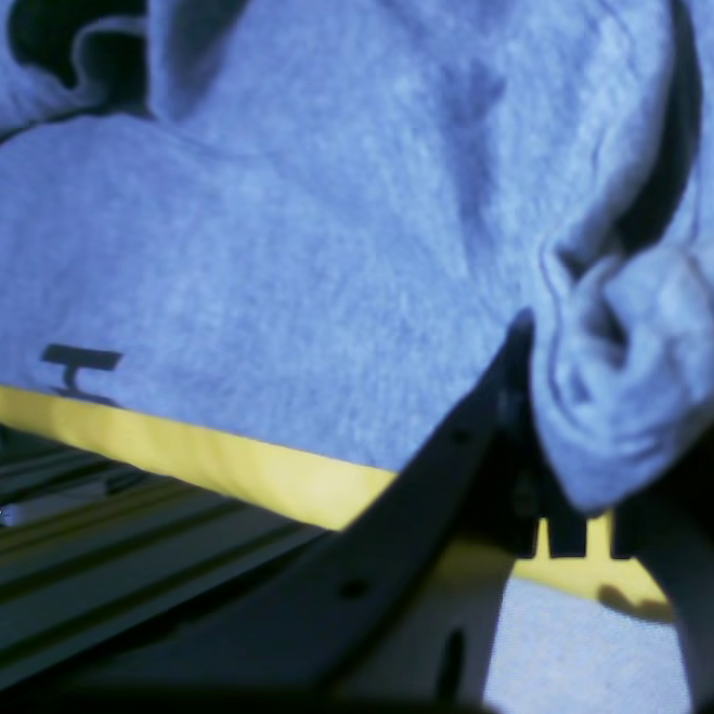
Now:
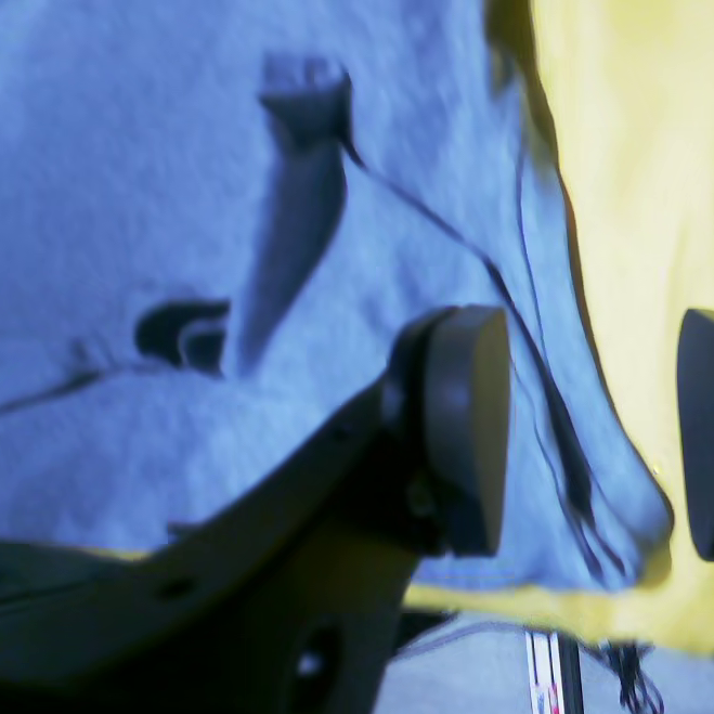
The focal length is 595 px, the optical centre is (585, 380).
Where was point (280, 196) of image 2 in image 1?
out of view
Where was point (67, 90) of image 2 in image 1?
out of view
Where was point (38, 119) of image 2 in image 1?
out of view
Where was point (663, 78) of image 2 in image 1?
out of view
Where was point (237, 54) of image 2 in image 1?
out of view
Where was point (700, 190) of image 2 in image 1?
out of view
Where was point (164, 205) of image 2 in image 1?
out of view
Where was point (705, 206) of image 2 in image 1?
out of view
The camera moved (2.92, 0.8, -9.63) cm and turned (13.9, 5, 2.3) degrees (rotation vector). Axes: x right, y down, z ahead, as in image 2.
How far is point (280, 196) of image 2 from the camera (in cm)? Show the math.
Match in image 1: out of view, so can't triangulate
Depth by eye ≈ 22.2 cm
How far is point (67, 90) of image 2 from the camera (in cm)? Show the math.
Match in image 1: out of view, so can't triangulate
Depth by eye ≈ 32.8 cm
